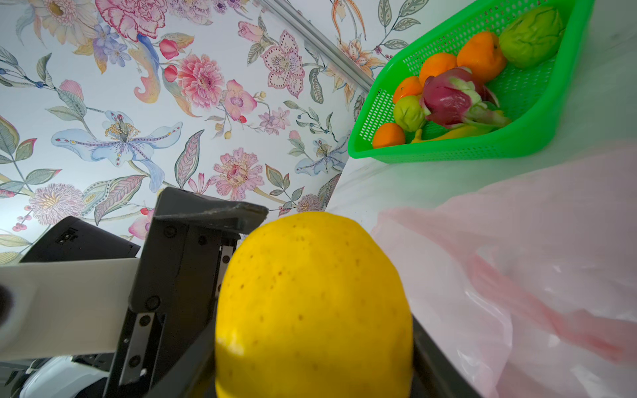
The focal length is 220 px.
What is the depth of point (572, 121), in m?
0.27
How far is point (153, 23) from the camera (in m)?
0.56
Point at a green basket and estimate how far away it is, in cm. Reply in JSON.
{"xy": [529, 92], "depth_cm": 32.8}
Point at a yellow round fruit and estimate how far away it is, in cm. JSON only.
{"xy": [313, 333], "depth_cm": 6.0}
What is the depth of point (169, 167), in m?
0.61
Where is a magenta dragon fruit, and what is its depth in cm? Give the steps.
Position in the image: (456, 96)
Opposite edges: (464, 67), (466, 124)
Apparent size = √((466 - 464)² + (124 - 67)²) = 57 px
True size ≈ 9.0 cm
Distance from the camera = focal length · true size / apparent size = 220 · 9.0 / 57 = 34.7 cm
